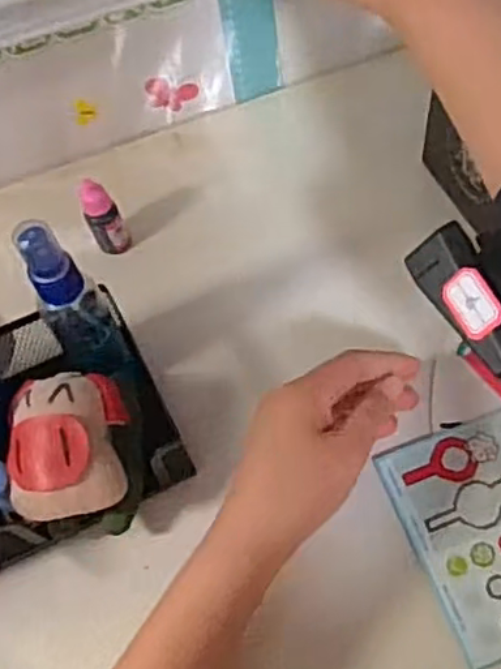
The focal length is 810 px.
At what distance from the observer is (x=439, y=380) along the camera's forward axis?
0.46 m

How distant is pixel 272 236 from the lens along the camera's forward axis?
530 millimetres

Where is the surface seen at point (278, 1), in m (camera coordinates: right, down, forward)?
(0.021, -0.210, 0.545)

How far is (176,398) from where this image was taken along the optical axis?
1.560ft

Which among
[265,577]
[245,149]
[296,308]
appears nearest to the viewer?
[265,577]

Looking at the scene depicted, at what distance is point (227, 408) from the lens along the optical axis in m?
0.47

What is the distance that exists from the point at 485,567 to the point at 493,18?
0.26 metres

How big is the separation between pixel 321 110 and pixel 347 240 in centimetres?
10.0

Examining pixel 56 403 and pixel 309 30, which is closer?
pixel 56 403

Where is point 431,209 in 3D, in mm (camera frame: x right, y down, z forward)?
(115, -79, 512)

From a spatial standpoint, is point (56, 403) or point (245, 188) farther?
point (245, 188)

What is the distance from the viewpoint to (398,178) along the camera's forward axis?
20.81 inches

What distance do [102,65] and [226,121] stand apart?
3.42 inches

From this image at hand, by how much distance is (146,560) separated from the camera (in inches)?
17.08

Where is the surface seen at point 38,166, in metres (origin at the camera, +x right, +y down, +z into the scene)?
(-0.136, -0.108, 0.570)

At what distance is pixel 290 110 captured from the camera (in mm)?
565

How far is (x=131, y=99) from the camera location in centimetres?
58.3

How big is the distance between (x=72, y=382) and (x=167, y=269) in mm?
130

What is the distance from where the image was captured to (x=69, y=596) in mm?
423

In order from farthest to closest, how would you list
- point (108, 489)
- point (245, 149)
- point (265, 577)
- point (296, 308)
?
point (245, 149) → point (296, 308) → point (108, 489) → point (265, 577)

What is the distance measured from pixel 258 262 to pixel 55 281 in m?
0.16

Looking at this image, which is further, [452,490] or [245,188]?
[245,188]

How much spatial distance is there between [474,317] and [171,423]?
0.20 m
